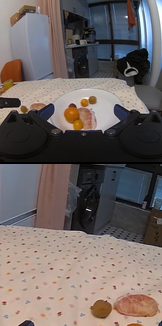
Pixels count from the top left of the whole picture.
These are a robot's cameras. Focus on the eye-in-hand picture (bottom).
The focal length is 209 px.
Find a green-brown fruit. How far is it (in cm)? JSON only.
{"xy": [101, 308], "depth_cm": 29.8}
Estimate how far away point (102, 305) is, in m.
0.300
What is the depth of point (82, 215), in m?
1.827
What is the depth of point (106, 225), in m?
2.779
